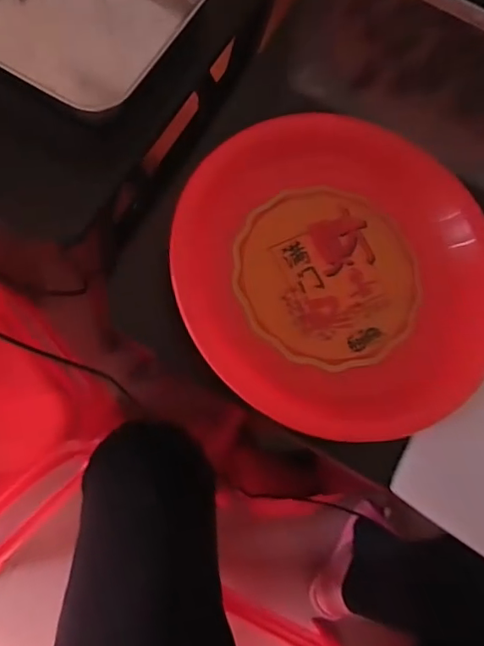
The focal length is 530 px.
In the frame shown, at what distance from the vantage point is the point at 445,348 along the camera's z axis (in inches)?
15.29

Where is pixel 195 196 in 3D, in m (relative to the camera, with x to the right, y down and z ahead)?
(-0.033, -0.090, 0.365)

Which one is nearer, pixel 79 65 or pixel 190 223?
pixel 190 223

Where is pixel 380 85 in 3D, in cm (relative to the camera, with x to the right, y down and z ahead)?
(11.7, -20.4, 44.7)

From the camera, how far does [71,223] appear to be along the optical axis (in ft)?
1.49

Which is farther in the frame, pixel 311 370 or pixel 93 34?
pixel 93 34

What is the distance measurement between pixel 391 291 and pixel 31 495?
0.72m

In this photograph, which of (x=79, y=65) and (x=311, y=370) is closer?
(x=311, y=370)

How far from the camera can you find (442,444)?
383 mm

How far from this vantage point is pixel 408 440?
377 millimetres

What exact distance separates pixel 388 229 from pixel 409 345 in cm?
8.7

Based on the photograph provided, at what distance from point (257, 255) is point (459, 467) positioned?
190 mm

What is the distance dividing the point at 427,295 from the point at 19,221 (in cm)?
33.7

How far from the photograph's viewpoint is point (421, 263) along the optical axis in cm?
41.1

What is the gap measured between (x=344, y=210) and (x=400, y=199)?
43 mm

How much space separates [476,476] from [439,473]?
25 millimetres

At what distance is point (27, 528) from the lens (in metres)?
0.88

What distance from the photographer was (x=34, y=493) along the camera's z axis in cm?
87.8

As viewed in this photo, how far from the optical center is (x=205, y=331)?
0.35 metres

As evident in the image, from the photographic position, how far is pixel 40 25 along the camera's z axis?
40.7cm

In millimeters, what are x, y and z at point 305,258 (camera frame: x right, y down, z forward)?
(45, -49, 392)
